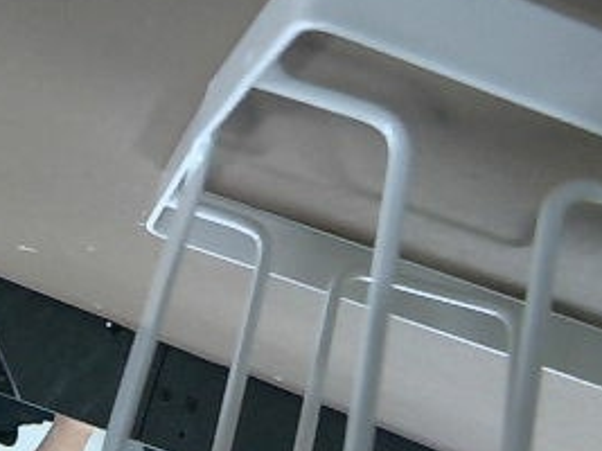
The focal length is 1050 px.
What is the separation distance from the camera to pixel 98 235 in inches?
12.80

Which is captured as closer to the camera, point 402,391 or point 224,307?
point 224,307

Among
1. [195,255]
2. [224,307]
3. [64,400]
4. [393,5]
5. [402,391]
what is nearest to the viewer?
[393,5]

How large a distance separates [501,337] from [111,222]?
11.5 centimetres

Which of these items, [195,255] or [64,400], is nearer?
[195,255]

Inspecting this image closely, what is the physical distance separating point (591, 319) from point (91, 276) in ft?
0.637

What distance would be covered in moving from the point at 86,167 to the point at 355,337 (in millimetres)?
137

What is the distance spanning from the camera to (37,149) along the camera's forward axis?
0.844ft

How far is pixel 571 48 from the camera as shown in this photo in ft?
0.449

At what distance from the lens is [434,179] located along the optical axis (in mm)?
206

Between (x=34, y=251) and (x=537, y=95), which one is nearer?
(x=537, y=95)

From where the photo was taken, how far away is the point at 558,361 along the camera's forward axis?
0.270 meters

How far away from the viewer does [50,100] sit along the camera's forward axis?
0.221m

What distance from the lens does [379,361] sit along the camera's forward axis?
0.155 m

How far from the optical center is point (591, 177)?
18.6 cm

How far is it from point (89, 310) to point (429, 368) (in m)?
0.166

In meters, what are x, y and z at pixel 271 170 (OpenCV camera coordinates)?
(-0.006, -0.012, 0.224)

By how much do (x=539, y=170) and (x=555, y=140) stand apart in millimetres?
13

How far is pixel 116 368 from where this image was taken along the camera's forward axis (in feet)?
1.606

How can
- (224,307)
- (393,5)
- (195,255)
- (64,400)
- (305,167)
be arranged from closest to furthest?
1. (393,5)
2. (305,167)
3. (195,255)
4. (224,307)
5. (64,400)

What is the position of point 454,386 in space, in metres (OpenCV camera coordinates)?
(0.055, 0.058, 0.394)

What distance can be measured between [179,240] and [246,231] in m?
0.054

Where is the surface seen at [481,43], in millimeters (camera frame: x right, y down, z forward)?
(23, -23, 134)
